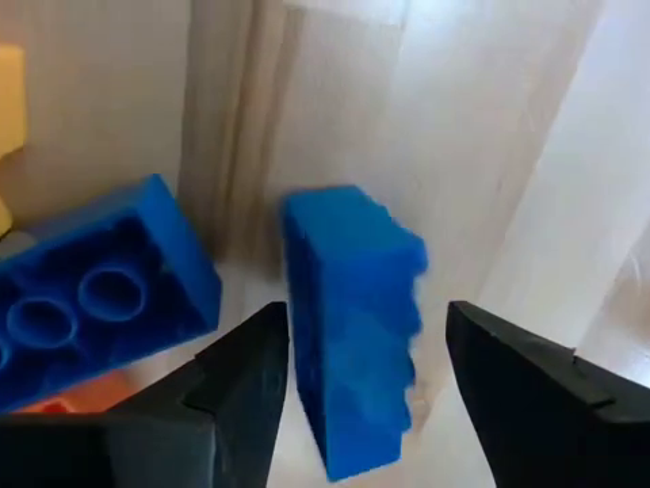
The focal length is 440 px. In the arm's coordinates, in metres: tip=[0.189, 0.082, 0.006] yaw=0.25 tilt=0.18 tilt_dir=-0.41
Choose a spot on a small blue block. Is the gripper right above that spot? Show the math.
Small blue block: pixel (354, 338)
Going straight down, the gripper lands at: (375, 321)
Offset right in the image ≈ -0.009 m
Offset up in the image ≈ 0.010 m (measured in the arm's xy plane; from this camera angle, the point appears below the landing spot)
Image right, in the arm's axes = (cos(yaw), sin(yaw)) = (cos(0.25), sin(0.25)) = (0.969, 0.247)
Image up, in the arm's axes = (-sin(yaw), cos(yaw)) = (-0.247, 0.969)
Move = offset right × image right + offset up × image up = -0.009 × (0.969, 0.247) + 0.010 × (-0.247, 0.969) = (-0.011, 0.007) m
New position = tip + move = (0.189, 0.082) + (-0.011, 0.007) = (0.178, 0.089) m
Length of the move = √((-0.011)² + 0.007²) = 0.013 m
Lined up (within 0.02 m)? 0.013 < 0.02, so yes
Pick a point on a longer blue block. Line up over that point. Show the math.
Longer blue block: pixel (54, 319)
Going straight down, the gripper lands at: (375, 321)
Offset right in the image ≈ -0.067 m
Offset up in the image ≈ 0.015 m
Image right, in the arm's axes = (cos(yaw), sin(yaw)) = (cos(0.25), sin(0.25)) = (0.969, 0.247)
Image up, in the arm's axes = (-sin(yaw), cos(yaw)) = (-0.247, 0.969)
Move = offset right × image right + offset up × image up = -0.067 × (0.969, 0.247) + 0.015 × (-0.247, 0.969) = (-0.069, -0.002) m
New position = tip + move = (0.189, 0.082) + (-0.069, -0.002) = (0.120, 0.080) m
Length of the move = √((-0.069)² + (-0.002)²) = 0.069 m
Lined up before moving (within 0.02 m)? 0.069 ≥ 0.02, so no
